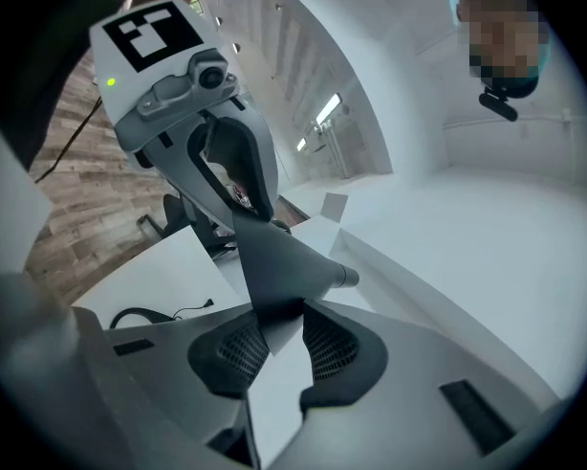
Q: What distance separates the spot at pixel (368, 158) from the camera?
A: 240.7 cm
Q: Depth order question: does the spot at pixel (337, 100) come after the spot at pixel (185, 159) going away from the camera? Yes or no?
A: yes
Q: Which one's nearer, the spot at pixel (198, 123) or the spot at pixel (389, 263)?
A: the spot at pixel (198, 123)
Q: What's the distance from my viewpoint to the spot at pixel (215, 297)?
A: 51.9 cm
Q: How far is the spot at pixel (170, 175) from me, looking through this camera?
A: 7.6 cm
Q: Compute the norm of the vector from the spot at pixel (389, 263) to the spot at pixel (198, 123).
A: 71.2 cm
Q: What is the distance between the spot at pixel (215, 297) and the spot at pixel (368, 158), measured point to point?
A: 310.6 cm
